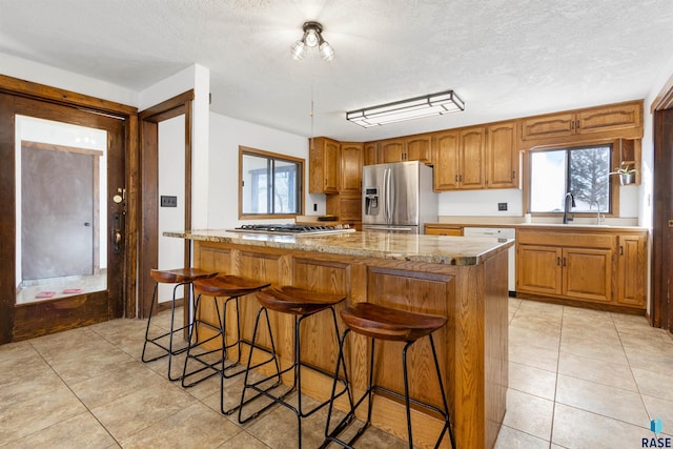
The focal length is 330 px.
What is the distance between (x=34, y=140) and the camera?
279cm

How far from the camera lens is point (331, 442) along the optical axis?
4.99 feet

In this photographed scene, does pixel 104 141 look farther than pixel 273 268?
Yes

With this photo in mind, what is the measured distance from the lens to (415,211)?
447 cm

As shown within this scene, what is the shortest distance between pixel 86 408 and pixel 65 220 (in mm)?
1938

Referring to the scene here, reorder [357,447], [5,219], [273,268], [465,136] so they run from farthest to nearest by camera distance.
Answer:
[465,136], [5,219], [273,268], [357,447]

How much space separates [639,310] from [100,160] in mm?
5581

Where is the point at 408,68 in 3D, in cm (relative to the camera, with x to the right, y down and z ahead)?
(60, -130, 275)

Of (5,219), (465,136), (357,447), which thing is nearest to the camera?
(357,447)

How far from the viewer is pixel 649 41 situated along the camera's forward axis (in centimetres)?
230

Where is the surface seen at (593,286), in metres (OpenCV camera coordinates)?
(2.77, 0.67, 3.54)

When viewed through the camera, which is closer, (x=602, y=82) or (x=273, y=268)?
(x=273, y=268)

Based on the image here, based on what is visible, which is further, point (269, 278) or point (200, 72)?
point (200, 72)

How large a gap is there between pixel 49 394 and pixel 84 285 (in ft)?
4.70

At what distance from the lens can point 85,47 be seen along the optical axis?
2441 mm

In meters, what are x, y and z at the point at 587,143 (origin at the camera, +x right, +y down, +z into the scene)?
(2.97, -0.96, 3.89)

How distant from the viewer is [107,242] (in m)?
3.19

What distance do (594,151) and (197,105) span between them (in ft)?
14.7

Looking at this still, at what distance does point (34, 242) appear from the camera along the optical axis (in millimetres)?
2816

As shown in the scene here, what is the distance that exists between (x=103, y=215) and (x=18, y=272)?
2.53 ft

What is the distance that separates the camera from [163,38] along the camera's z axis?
2303 millimetres

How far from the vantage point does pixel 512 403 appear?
6.07ft

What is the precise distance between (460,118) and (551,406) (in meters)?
3.31
